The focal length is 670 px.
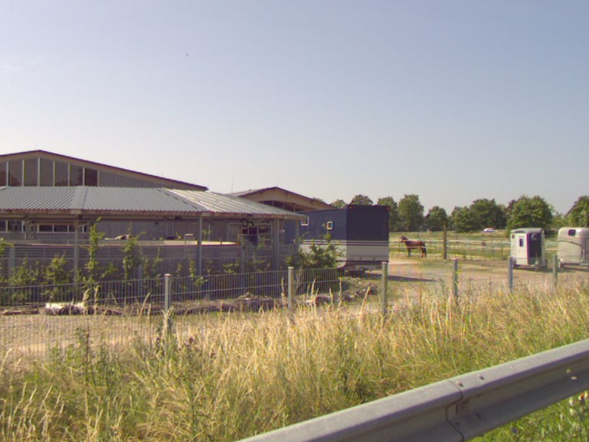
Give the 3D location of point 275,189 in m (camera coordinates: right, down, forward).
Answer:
(-1.58, -2.28, 51.82)

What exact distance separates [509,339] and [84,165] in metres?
42.9

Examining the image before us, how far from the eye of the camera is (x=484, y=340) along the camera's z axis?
9729 millimetres

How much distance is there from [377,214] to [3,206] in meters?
20.9

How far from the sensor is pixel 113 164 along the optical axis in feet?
160

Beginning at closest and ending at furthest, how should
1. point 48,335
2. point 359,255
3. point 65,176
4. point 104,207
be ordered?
point 48,335 → point 104,207 → point 359,255 → point 65,176

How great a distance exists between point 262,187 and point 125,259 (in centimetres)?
3284

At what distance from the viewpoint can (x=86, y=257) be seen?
20124 mm

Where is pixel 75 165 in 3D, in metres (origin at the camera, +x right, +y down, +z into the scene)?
(-16.91, -4.11, 49.89)

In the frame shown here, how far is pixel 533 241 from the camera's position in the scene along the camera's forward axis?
153 ft

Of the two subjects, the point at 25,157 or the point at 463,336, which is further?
the point at 25,157

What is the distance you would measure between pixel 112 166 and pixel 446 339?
42374mm

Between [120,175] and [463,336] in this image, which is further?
[120,175]

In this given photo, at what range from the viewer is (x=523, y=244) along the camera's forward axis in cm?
4788

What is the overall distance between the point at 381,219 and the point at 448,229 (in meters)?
22.3

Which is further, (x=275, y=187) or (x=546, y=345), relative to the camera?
(x=275, y=187)

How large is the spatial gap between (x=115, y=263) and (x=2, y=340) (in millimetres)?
7877

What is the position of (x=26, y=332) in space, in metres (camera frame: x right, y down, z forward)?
(-5.83, 2.36, 13.94)

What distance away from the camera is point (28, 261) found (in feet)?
65.0

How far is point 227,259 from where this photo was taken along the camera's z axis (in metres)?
22.8

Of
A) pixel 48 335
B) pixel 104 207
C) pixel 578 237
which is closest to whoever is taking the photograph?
pixel 48 335

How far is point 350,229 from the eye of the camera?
115ft

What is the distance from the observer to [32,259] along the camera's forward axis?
65.0 feet
